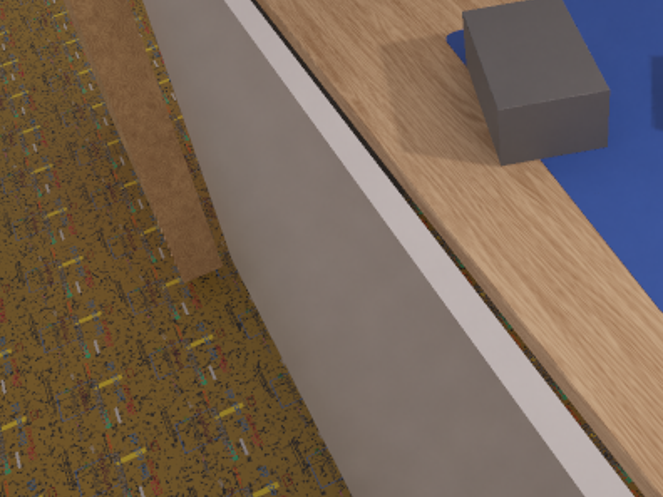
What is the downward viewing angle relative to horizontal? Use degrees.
45 deg.

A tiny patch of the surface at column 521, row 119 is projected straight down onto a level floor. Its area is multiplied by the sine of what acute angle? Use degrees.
0 deg.

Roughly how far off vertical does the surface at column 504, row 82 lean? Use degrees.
90 deg.

